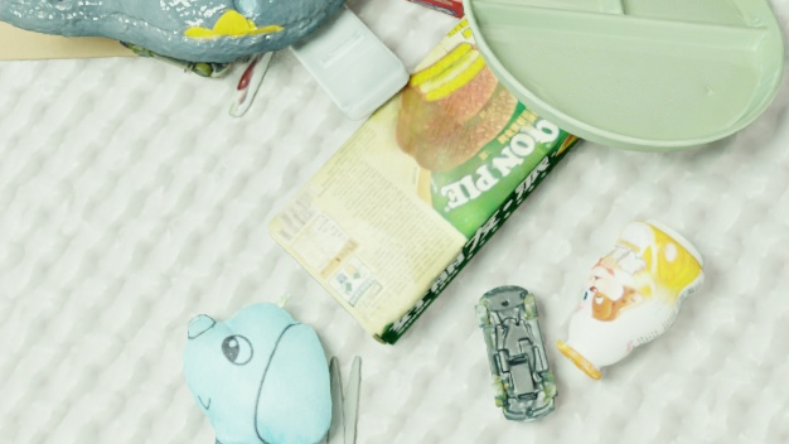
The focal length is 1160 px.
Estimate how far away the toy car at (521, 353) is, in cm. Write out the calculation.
Edge pixels: (503, 285), (531, 419)
Physical size ≈ 9.2 cm
Size in the image = √((531 − 503)² + (419 − 285)²) = 137 px
Depth = focal length × physical size / size in the image = 1160 × 9.2 / 137 = 77.9 cm
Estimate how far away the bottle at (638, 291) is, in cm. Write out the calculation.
Edge pixels: (679, 234), (578, 369)
Physical size ≈ 11.2 cm
Size in the image = √((679 − 578)² + (369 − 234)²) = 169 px
Depth = focal length × physical size / size in the image = 1160 × 11.2 / 169 = 76.9 cm
